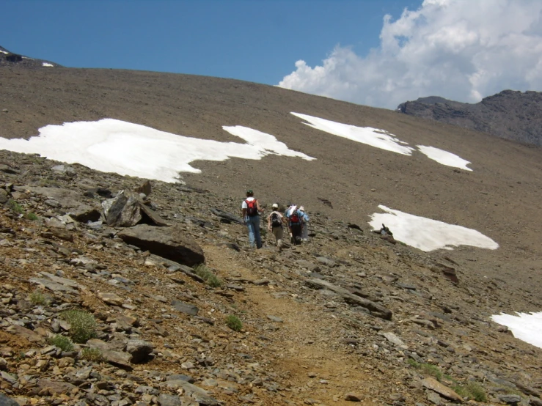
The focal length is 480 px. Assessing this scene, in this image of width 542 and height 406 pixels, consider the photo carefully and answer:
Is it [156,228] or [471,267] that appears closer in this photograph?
[156,228]

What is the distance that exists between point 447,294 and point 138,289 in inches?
529

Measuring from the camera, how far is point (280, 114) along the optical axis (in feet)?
177

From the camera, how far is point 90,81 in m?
48.7

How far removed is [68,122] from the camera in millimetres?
31562

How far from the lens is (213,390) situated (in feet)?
19.7

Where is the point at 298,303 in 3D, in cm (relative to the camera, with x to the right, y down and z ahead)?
(63, 226, 1085)

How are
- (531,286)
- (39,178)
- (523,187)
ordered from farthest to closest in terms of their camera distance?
(523,187)
(531,286)
(39,178)

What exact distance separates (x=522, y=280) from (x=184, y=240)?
22209mm

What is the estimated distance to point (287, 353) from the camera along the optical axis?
26.7 feet

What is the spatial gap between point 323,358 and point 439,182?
3828 cm

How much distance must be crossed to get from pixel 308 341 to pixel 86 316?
4265 millimetres

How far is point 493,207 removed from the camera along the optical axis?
4006 cm

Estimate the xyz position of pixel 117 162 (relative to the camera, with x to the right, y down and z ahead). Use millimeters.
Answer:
(-8419, -2236, 26375)

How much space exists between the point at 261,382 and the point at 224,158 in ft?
91.9

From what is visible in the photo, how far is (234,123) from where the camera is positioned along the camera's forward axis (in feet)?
148

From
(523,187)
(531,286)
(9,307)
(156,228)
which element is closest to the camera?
(9,307)

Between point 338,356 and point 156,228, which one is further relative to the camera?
point 156,228

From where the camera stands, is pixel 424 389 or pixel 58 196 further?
pixel 58 196

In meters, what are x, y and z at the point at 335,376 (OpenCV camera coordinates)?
(1.04, 2.79, 7.72)

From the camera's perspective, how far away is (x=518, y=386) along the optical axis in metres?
10.4

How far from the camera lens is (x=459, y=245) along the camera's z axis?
102 ft

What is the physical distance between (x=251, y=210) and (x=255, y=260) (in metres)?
2.21
